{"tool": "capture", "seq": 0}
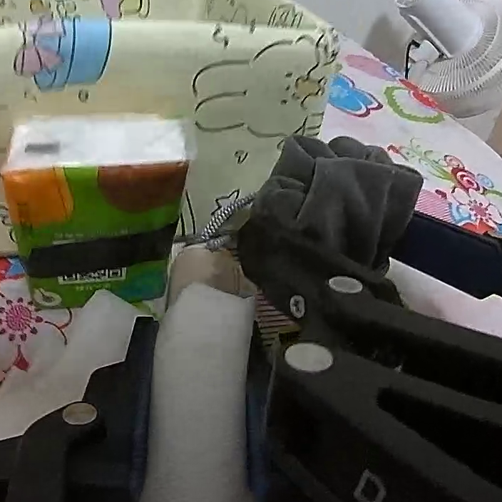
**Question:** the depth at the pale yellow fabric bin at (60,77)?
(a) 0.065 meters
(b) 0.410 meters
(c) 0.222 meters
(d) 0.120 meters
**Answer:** d

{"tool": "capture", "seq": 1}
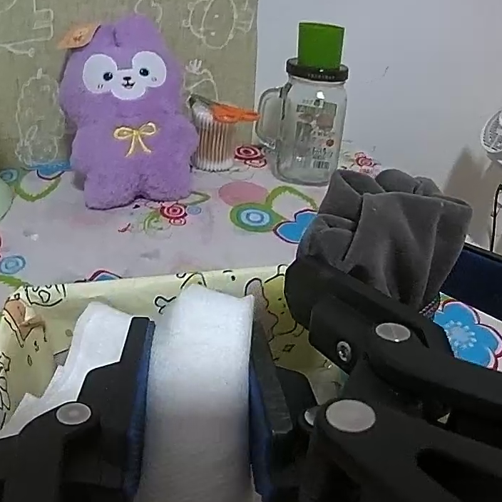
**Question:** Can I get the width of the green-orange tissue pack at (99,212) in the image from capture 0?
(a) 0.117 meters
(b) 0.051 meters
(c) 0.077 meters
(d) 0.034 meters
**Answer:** b

